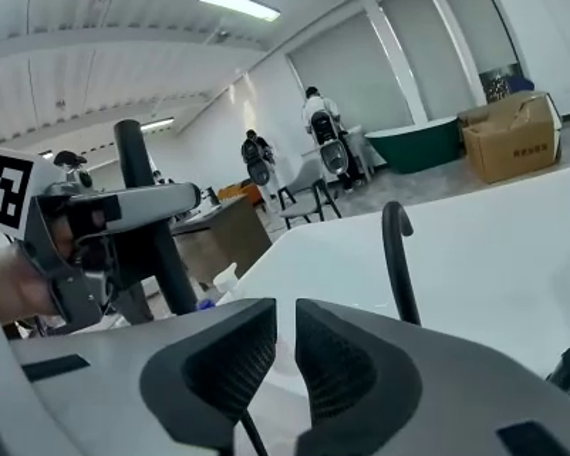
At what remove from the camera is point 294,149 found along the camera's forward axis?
3949mm

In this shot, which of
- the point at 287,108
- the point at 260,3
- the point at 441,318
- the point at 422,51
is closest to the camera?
the point at 441,318

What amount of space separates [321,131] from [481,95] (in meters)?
2.31

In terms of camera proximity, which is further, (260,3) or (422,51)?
(422,51)

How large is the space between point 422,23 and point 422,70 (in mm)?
698

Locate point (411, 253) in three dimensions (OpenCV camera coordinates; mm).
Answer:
(493, 111, 784)

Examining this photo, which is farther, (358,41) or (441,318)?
(358,41)

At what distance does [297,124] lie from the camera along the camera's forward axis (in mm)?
3666

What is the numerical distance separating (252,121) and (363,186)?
269.5 cm

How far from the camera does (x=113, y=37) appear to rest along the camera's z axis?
4.204 feet

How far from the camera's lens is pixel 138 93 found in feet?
9.13

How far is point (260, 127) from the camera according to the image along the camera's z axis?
4079mm

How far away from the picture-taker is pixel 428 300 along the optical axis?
0.77 metres

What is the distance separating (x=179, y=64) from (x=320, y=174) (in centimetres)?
291.0

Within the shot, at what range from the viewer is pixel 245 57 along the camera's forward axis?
3.24 metres

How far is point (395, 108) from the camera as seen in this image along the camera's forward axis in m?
2.76

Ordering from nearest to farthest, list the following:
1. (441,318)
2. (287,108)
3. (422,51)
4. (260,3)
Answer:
(441,318) < (260,3) < (422,51) < (287,108)

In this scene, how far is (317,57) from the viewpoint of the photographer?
291.8cm

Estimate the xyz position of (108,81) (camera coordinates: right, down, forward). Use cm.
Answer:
(-246.3, -191.6, 207.6)

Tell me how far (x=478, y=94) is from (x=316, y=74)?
8.308 feet

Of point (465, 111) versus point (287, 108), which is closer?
point (465, 111)

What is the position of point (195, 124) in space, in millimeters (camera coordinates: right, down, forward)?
(-2365, -2651, 5005)

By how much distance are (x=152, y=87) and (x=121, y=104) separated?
0.63 metres
